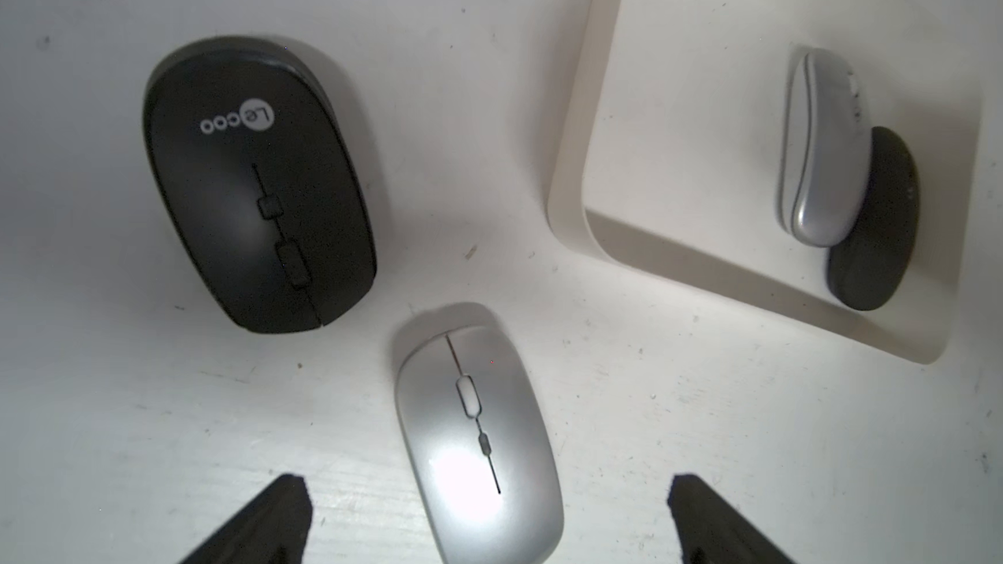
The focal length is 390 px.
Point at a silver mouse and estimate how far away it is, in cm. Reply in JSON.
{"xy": [827, 154], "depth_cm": 22.0}
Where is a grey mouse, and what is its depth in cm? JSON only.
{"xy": [469, 414], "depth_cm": 15.5}
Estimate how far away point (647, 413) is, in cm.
21.1
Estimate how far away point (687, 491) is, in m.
0.09
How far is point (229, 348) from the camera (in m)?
0.15
